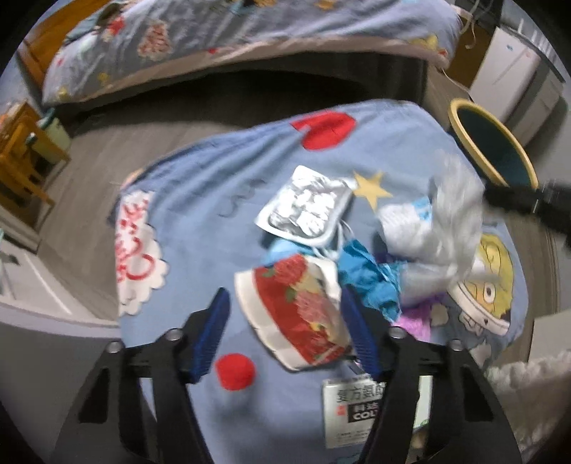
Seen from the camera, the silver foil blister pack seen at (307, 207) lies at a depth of 20 centimeters.
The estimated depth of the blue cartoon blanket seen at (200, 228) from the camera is 22 centimeters.
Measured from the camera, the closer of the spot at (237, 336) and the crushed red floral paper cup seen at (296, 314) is the crushed red floral paper cup seen at (296, 314).
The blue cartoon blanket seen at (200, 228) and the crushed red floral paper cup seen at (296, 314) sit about 13 centimeters from each other.
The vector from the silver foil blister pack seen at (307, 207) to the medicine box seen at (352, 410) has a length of 18 centimeters.
